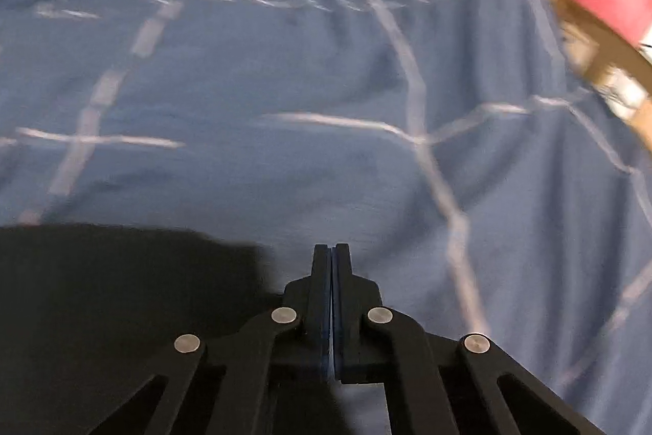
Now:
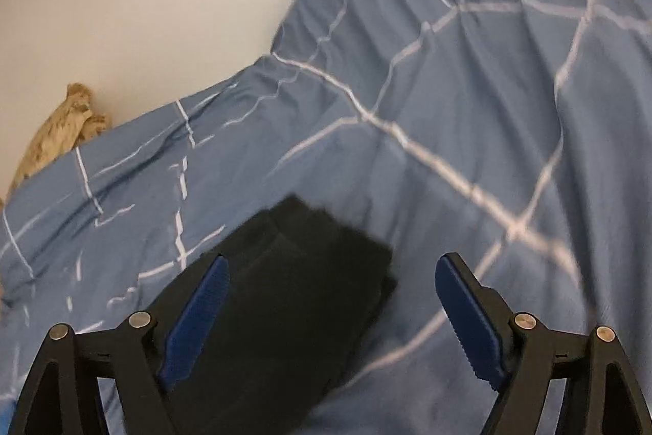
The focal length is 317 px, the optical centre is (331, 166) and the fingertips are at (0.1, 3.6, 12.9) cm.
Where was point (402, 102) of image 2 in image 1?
[482, 186]
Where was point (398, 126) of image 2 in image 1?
[463, 222]
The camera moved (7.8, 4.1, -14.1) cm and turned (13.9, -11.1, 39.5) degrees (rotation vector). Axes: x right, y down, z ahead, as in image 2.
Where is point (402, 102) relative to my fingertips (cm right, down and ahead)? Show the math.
Match in image 1: (482, 186)
Lens distortion: small
Without the rotation = (482, 186) rotated by (-13.9, 11.1, -39.5) degrees = (564, 129)
Disparity in x = 564 - 402 = 162 px
Pixels from centre = 564 - 331 = 233 px
Depth = (focal length * move right - pixels from centre * move ahead) / disparity = (317 * 7.8 - 233 * (-14.1)) / 162 = (2472.6 - (-3285.3)) / 162 = 5757.9 / 162 = 35.5 cm
Right of the camera: about 8.2 cm
Down from the camera: about -7.5 cm
From the fingertips = (right, down, depth) - fingertips = (8.2, -7.5, 35.5) - (0.1, 3.6, 12.9) = (8.1, -11.1, 22.6) cm
If I closed now, would that point be between the fingertips? no
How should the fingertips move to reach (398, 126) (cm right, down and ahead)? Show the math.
Match in image 1: (463, 222)
Lens distortion: small
Without the rotation = (463, 222) rotated by (-13.9, 11.1, -39.5) degrees = (579, 173)
Disparity in x = 579 - 398 = 181 px
Pixels from centre = 579 - 331 = 248 px
Depth = (focal length * move right - pixels from centre * move ahead) / disparity = (317 * 7.8 - 248 * (-14.1)) / 181 = (2472.6 - (-3496.8)) / 181 = 5969.4 / 181 = 33.0 cm
Right of the camera: about 7.1 cm
Down from the camera: about -4.3 cm
From the fingertips = (right, down, depth) - fingertips = (7.1, -4.3, 33.0) - (0.1, 3.6, 12.9) = (7.0, -7.9, 20.1) cm
If I closed now, would that point be between the fingertips? no
